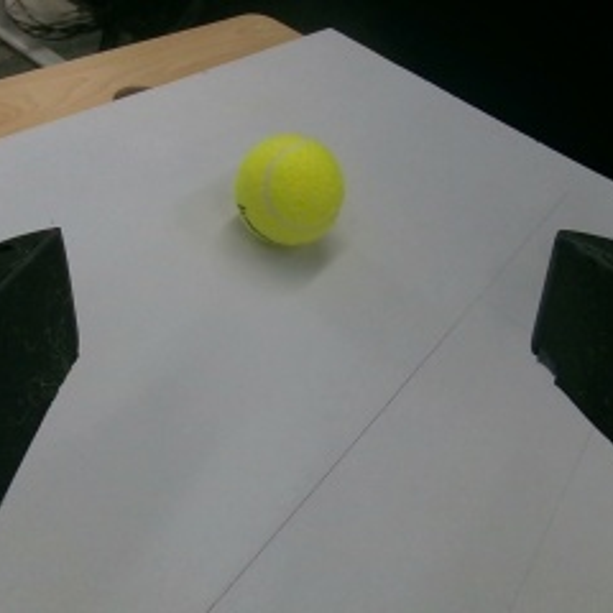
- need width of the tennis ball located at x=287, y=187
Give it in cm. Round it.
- 6 cm.
